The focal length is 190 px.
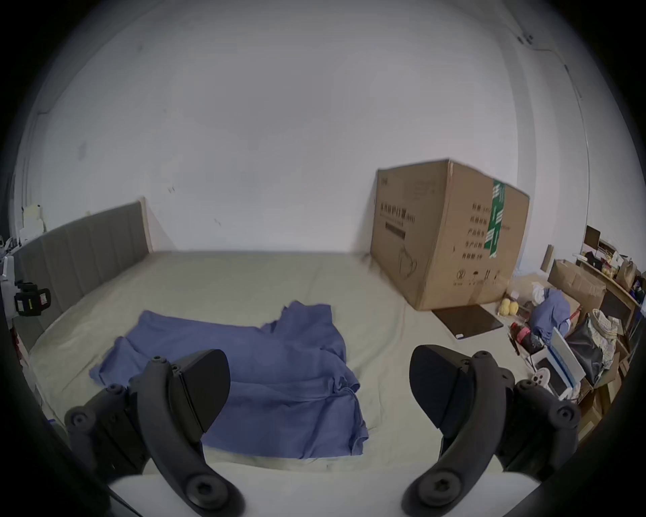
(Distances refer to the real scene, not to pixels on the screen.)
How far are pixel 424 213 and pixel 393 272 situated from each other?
0.324 m

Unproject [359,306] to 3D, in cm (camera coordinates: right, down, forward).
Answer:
(12.1, 15.7, 62.0)

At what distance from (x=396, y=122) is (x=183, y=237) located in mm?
1474

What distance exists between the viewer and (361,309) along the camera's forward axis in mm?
601

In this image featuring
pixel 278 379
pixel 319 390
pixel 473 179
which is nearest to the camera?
pixel 319 390

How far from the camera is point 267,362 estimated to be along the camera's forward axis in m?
0.378

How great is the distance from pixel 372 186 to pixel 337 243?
38.7cm

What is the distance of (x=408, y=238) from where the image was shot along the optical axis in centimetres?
68.5

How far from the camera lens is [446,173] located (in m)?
0.438

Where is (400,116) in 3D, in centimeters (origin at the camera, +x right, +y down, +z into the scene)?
(44.4, -81.6, 84.3)

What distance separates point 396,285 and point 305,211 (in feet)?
2.038

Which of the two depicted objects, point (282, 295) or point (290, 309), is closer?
point (290, 309)

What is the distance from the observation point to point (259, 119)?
819mm

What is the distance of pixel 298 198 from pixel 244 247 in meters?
0.432

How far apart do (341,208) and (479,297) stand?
834mm

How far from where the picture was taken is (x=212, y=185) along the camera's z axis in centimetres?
93.2

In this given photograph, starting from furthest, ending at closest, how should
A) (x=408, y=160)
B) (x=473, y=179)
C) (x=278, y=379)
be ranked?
1. (x=408, y=160)
2. (x=473, y=179)
3. (x=278, y=379)

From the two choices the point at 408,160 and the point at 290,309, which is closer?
the point at 290,309

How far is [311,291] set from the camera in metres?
0.690

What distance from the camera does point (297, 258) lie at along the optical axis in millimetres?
992

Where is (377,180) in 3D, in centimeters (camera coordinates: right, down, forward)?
(30.8, -44.4, 100.3)

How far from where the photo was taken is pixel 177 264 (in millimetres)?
831
